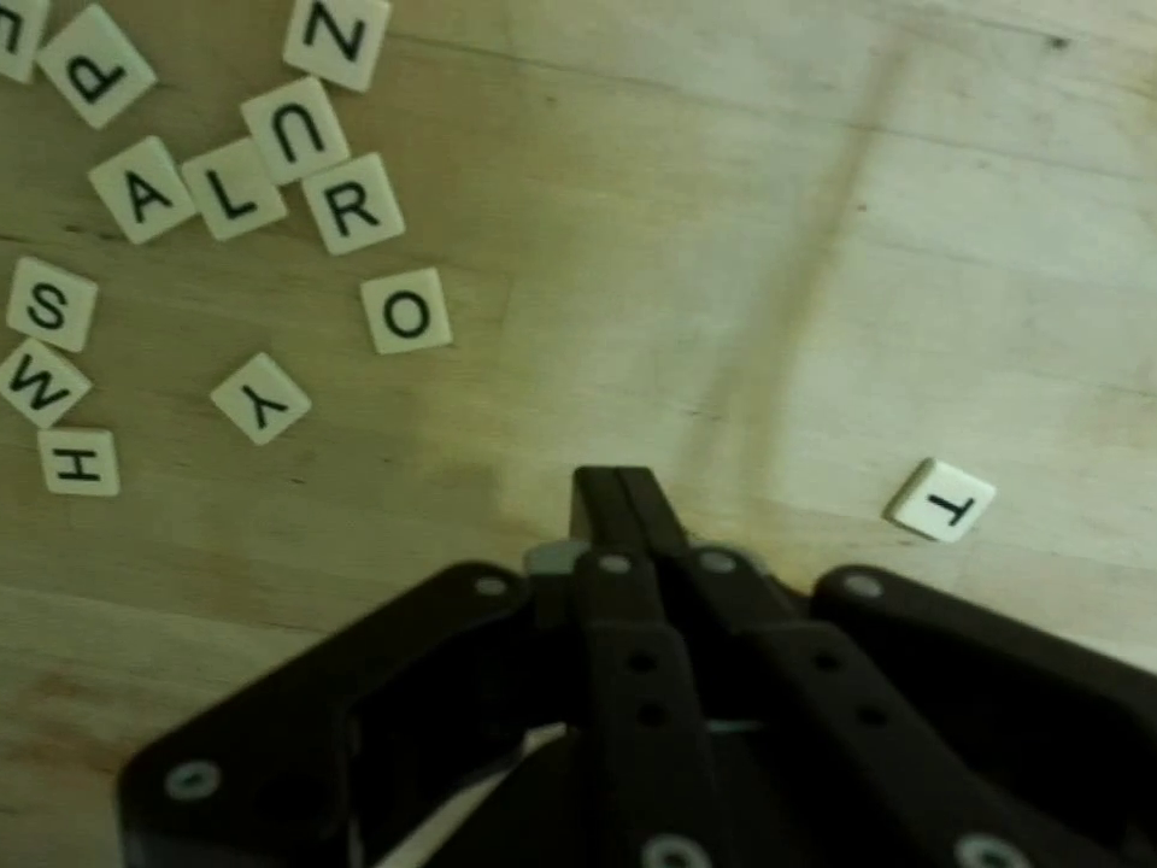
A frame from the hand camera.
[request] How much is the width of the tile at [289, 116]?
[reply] About 0.019 metres across.
